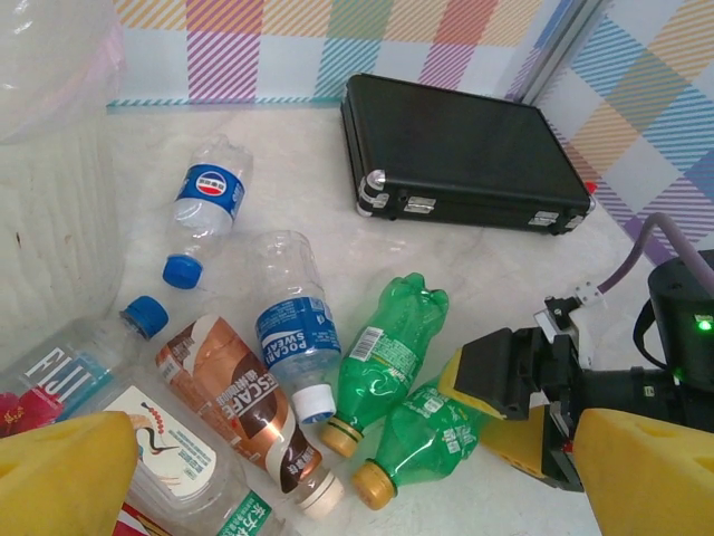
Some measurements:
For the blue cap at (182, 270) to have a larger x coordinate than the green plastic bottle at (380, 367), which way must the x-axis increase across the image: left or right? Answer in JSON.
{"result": "left"}
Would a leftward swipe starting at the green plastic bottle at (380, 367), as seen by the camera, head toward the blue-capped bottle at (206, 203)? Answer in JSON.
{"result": "yes"}
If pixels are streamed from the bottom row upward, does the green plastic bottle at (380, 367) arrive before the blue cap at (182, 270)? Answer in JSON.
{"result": "yes"}
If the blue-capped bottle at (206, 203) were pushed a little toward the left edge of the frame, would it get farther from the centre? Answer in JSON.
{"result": "yes"}
